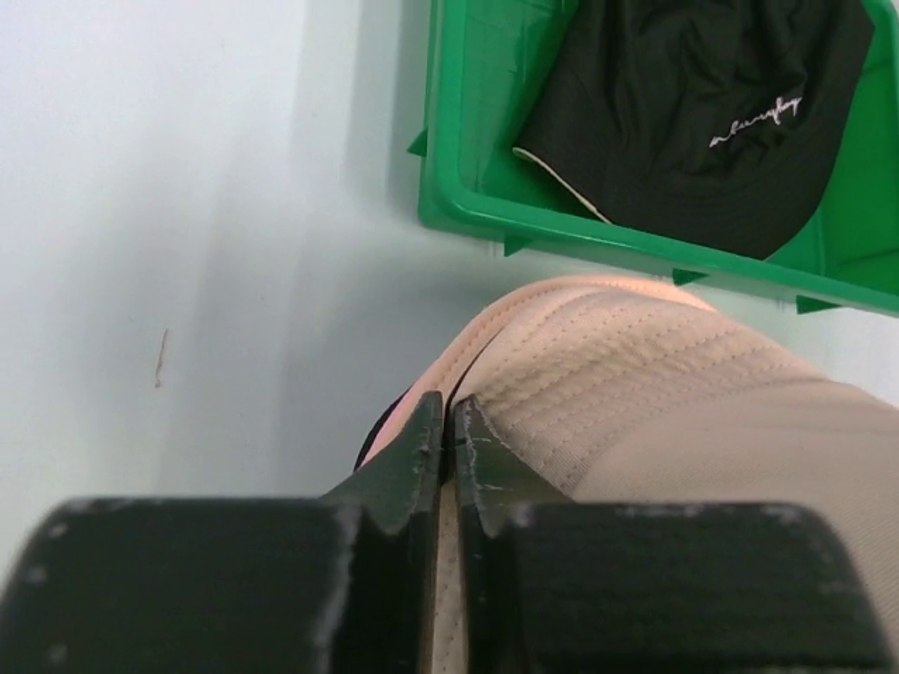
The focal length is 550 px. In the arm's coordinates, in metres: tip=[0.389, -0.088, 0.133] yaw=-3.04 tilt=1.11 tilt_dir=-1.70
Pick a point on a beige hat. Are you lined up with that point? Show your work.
Beige hat: at (628, 392)
Where the gripper would land if lowered vertically: (342, 416)
Offset right in the image ~ 0.044 m
Offset up in the image ~ 0.003 m
Image right, in the arm's axes = (cos(yaw), sin(yaw)) = (cos(-3.04), sin(-3.04)) = (-0.995, -0.101)
Image up, in the arm's axes = (-sin(yaw), cos(yaw)) = (0.101, -0.995)
Move = offset right * image right + offset up * image up = 0.044 * (-0.995, -0.101) + 0.003 * (0.101, -0.995) = (-0.043, -0.007) m
New position = tip + move = (0.389, -0.088) + (-0.043, -0.007) = (0.346, -0.095) m
Length of the move = sqrt((-0.043)**2 + (-0.007)**2) = 0.044 m
Lined up (within 0.02 m)? 0.044 >= 0.02, so no
